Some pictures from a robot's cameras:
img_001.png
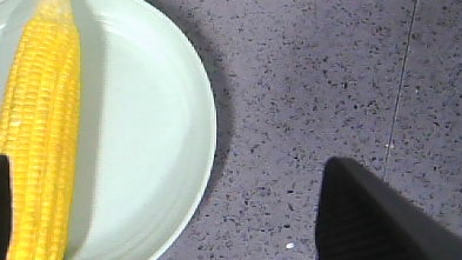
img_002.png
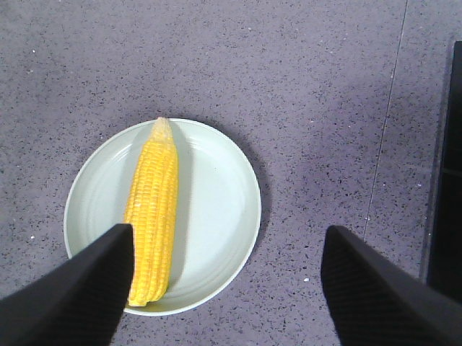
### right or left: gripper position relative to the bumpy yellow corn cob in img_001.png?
Right

